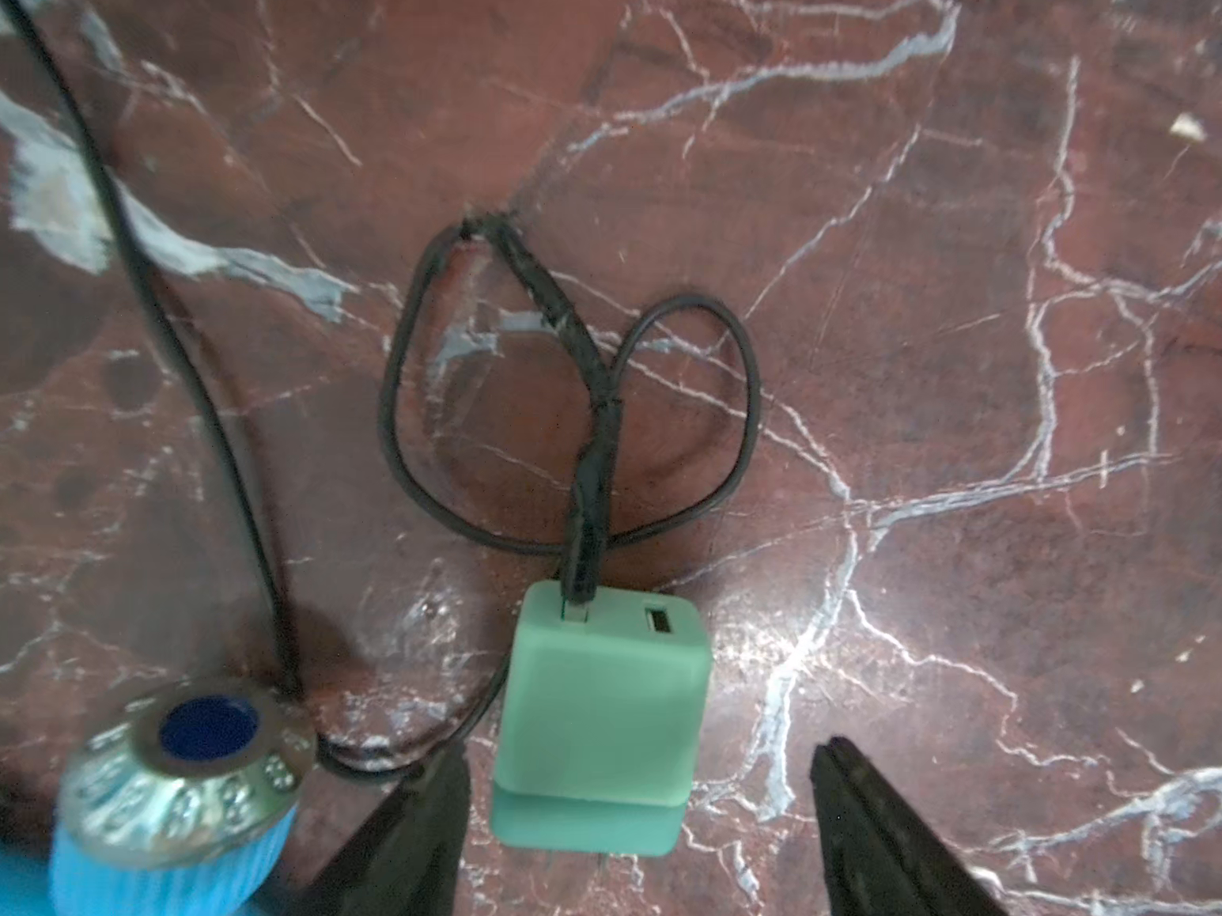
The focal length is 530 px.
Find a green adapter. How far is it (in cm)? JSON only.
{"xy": [595, 762], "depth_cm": 10.6}
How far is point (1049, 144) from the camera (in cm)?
12.7
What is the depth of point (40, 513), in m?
0.116
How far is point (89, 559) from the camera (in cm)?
11.8
